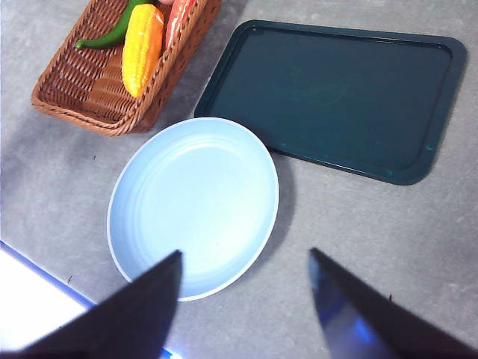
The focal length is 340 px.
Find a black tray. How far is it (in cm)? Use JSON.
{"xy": [355, 101], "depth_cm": 34.8}
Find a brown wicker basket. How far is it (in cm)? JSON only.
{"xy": [80, 90], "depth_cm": 48.4}
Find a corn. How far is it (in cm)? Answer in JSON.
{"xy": [143, 41], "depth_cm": 42.0}
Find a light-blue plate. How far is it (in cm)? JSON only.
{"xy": [196, 192], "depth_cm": 37.8}
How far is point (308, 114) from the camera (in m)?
0.36
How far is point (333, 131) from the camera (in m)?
0.34
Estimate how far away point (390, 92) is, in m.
0.34
